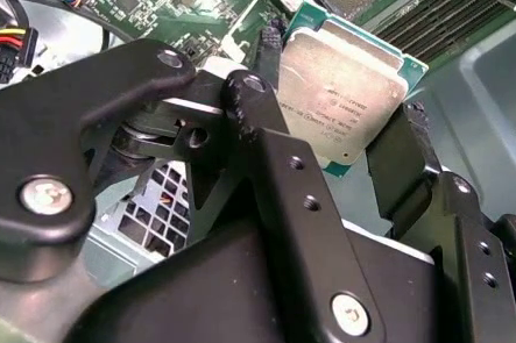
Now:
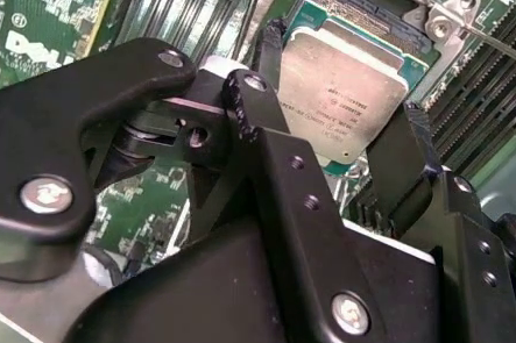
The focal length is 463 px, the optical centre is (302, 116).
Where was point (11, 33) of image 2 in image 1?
out of view
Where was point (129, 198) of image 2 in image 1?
[178, 14]
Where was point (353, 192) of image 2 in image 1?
hidden
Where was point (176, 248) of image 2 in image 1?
hidden
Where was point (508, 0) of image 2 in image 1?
out of view
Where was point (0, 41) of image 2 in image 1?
out of view
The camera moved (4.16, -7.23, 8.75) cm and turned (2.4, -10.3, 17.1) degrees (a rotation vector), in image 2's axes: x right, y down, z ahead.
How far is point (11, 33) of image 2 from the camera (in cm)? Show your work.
Same point in image 1: out of view, so can't triangulate
Depth by eye ≈ 17.0 cm
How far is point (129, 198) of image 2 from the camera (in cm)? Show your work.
Same point in image 1: (178, 14)
Lens distortion: small
With the camera's turn undone = (178, 14) rotated by (-2.4, 10.3, -17.1) degrees = (243, 64)
Disparity in y = 64 - 198 = -134 px
Pixels from centre = 64 - 116 = -52 px
Depth = (focal length × move down - pixels from centre × move ahead) / disparity = (463 × (-7.23) - (-52) × 8.75) / (-134) = (-3347.49 - (-455)) / (-134) = -2892.49 / (-134) = 21.6 cm
